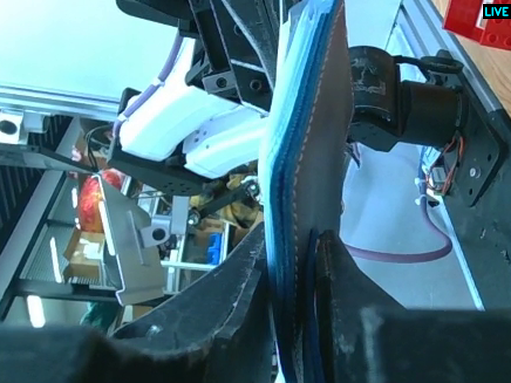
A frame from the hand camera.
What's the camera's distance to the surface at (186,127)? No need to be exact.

~54 centimetres

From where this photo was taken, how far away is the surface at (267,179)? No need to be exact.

~10 centimetres

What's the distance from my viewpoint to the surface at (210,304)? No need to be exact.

~9 centimetres

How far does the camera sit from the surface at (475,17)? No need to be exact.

~44 centimetres

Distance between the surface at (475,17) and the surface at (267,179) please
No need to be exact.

~43 centimetres

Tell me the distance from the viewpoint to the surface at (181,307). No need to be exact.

~9 centimetres

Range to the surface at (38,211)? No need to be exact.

~494 centimetres

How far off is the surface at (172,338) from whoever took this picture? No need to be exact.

~7 centimetres

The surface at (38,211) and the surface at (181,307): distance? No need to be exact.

~524 centimetres

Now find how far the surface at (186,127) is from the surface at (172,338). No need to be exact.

~48 centimetres

